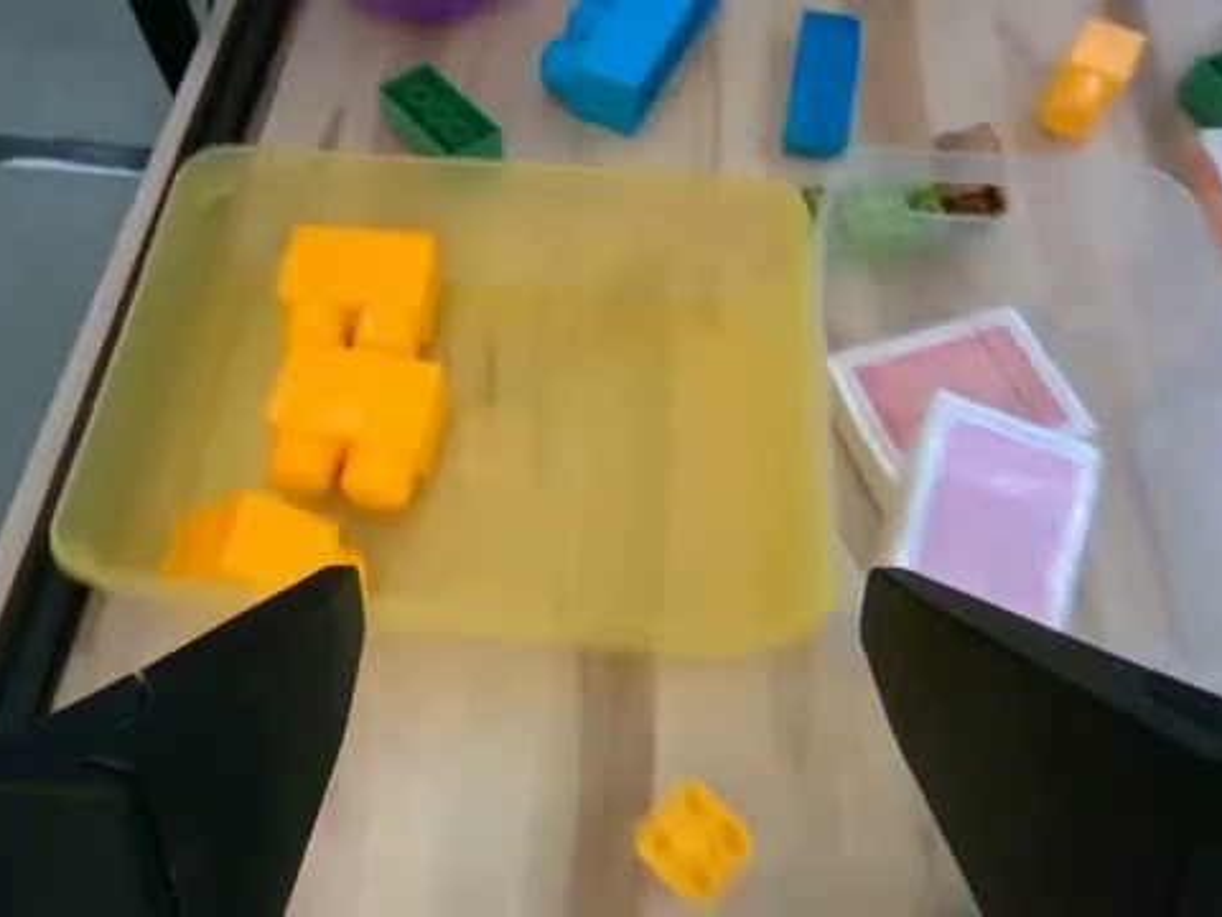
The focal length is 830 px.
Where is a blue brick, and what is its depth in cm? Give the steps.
Position in the image: (815, 131)
Edge pixels: (791, 79), (854, 89)
Size in the image = sqrt((854 - 791)^2 + (89 - 79)^2) = 64 px
Real size: about 3.2 cm
Depth = focal length * real size / size in the image = 830 * 3.2 / 64 = 41.5 cm
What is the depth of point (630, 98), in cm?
40.3
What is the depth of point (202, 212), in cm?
33.9
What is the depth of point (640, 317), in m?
0.378
